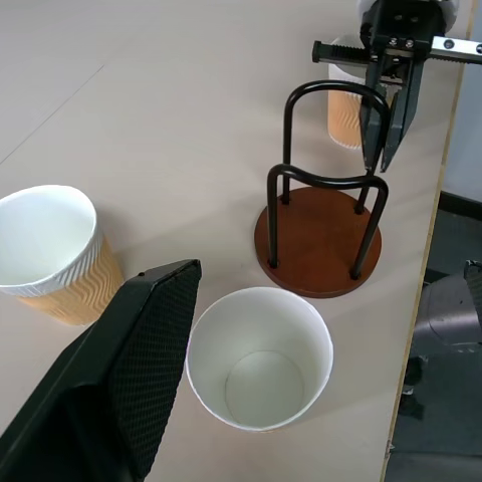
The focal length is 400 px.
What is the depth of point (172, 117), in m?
0.41
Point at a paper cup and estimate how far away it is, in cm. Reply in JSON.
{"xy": [38, 246], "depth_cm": 27.0}
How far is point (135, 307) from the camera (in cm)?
7.1
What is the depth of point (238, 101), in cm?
42.5
